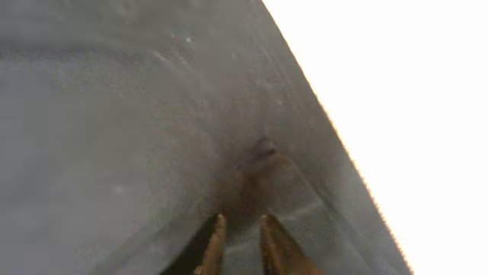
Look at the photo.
What left-right and up-down translation of the end effector aligns it with the shirt cloth at (137, 114), leaving depth alone?
A: 6.1 centimetres right / 2.3 centimetres down
B: 6.1 centimetres right / 2.3 centimetres up
C: 6.1 centimetres left / 2.3 centimetres up
D: 6.1 centimetres left / 2.3 centimetres down
Answer: C
How far away along the pointing direction is the shirt cloth at (137, 114) from the gripper fingertips?
A: 3.5 centimetres
B: 6.3 centimetres
Answer: B
